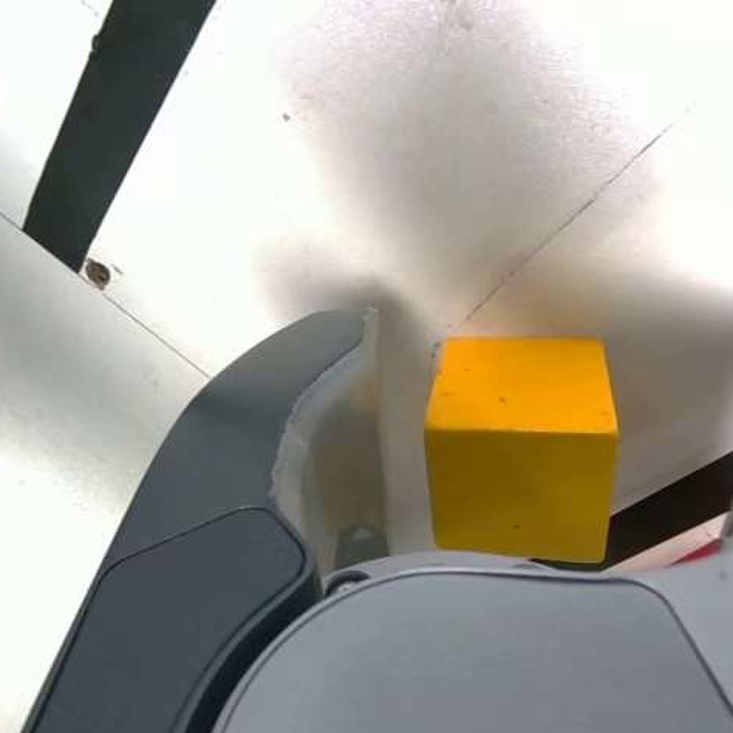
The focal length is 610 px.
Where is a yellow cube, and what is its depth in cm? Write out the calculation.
Location: (520, 418)
Edges: (425, 448), (615, 451)
Span in the image = √((615 − 425)² + (451 − 448)²) = 190 px
True span ≈ 3.9 cm
Distance = focal length × true span / span in the image = 610 × 3.9 / 190 = 12.5 cm
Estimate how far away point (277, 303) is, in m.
0.170
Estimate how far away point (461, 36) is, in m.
0.124
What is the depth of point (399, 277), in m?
0.157
